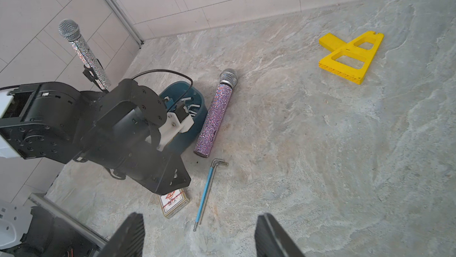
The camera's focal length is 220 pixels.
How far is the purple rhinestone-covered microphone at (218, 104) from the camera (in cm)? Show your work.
Real size ≈ 23.4 cm
Endpoints: (201, 156), (231, 69)
Size in the image = √((231 - 201)² + (156 - 69)²) = 92 px
Distance = focal length × real size / size in the image = 220 × 23.4 / 92 = 56.0 cm
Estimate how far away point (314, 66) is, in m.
0.519
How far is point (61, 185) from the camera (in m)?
0.699
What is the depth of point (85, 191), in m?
0.634
